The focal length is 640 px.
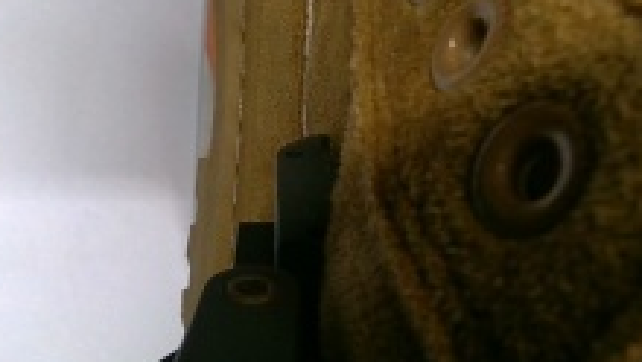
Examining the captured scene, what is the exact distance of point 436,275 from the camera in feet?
0.218

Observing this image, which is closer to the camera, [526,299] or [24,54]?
[526,299]

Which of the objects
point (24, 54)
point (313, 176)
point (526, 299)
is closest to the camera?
point (526, 299)

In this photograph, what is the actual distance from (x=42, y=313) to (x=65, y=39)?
0.147m

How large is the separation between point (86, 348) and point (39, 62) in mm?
155

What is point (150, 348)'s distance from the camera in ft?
1.154

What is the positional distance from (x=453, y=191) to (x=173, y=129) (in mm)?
302

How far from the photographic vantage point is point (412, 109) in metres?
0.075

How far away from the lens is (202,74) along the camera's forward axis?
0.356 m

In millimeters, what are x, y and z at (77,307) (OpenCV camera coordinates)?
(-132, 68, 338)

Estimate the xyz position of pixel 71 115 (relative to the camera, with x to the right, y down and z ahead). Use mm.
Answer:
(-134, -35, 333)

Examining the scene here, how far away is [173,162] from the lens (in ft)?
1.157

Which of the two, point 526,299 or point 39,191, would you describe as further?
point 39,191

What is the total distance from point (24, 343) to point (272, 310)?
0.303 meters

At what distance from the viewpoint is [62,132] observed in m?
0.332

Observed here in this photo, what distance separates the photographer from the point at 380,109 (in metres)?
0.079

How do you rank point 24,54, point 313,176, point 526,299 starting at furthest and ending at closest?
point 24,54 > point 313,176 > point 526,299

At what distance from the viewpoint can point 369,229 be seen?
0.248ft

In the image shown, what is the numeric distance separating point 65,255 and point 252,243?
0.888ft

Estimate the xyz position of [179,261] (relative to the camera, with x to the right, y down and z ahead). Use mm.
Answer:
(-80, 45, 356)

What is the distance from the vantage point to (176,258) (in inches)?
13.98

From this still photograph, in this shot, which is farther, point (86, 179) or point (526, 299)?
point (86, 179)

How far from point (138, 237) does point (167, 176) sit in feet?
0.123
